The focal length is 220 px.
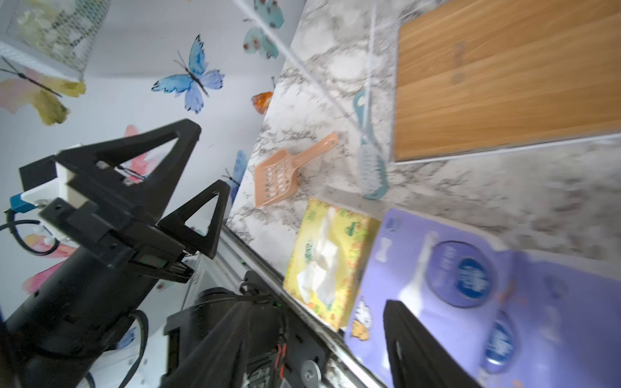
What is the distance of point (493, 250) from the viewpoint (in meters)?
0.162

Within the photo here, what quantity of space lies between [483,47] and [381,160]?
0.499ft

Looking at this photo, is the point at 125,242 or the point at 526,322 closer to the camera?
the point at 125,242

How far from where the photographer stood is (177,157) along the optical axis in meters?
0.137

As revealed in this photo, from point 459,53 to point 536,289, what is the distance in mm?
236

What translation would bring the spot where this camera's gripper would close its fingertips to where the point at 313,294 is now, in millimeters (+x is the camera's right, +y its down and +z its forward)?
(2, 62, 164)

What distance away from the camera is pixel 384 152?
289 mm

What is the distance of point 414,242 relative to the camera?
194mm

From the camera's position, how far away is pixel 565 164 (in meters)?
0.186

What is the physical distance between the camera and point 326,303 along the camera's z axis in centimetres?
24.7

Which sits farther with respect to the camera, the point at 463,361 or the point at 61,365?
the point at 463,361

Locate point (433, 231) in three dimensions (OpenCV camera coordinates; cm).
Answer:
(10.5, 3.1, 18.7)

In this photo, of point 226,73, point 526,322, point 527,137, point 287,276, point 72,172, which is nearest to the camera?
point 72,172

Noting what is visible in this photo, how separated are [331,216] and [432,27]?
0.262 m

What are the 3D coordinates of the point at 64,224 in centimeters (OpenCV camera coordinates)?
(-13.4, 1.6, 11.7)

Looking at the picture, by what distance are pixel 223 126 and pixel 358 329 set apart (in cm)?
48.4

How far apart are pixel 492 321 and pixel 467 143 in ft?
0.503

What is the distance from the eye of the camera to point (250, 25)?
502mm

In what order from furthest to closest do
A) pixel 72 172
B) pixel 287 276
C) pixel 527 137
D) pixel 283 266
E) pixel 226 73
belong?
1. pixel 226 73
2. pixel 283 266
3. pixel 287 276
4. pixel 527 137
5. pixel 72 172

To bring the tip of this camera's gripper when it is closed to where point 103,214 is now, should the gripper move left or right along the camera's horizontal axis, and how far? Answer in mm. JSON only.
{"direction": "left", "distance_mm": 111}

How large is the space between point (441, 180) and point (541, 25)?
0.161 m

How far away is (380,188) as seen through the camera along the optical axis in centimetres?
28.4

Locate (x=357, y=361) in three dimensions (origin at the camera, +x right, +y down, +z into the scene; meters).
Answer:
(0.053, 0.184, 0.254)

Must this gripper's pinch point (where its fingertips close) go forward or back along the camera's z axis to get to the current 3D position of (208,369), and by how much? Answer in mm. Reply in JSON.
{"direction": "back", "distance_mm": 35}

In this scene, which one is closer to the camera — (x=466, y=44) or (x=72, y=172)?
(x=72, y=172)

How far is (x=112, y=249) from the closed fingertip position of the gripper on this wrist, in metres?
0.114

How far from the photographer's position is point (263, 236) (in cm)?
41.3
